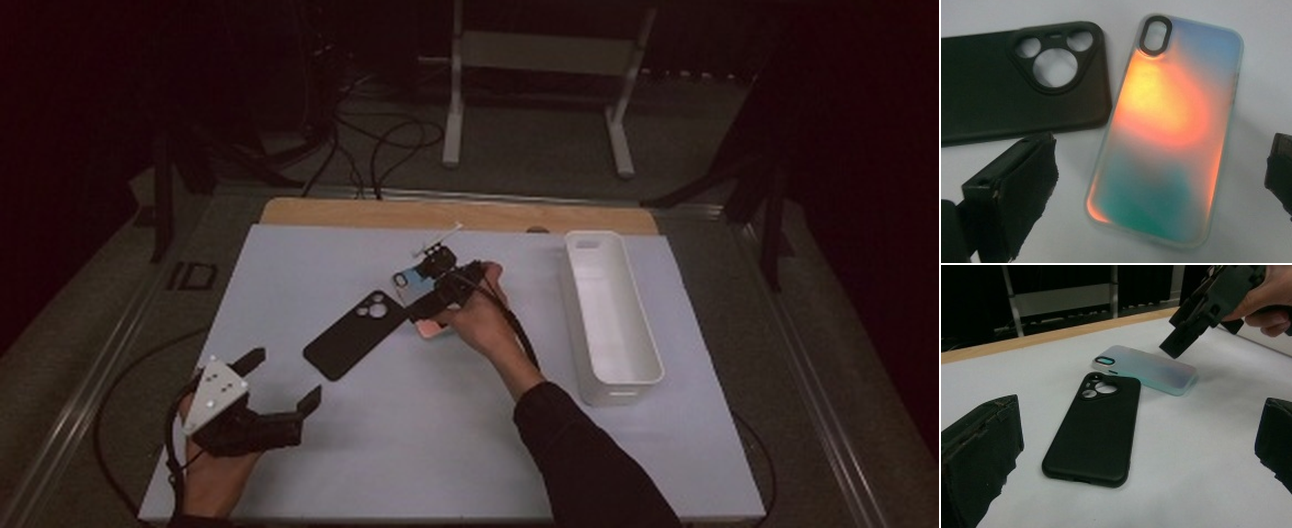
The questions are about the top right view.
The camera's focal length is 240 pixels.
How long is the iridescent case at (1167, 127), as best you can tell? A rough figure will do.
147 mm
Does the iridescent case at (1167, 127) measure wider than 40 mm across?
Yes
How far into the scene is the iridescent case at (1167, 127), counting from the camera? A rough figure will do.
157 mm
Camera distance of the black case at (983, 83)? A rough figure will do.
158 mm
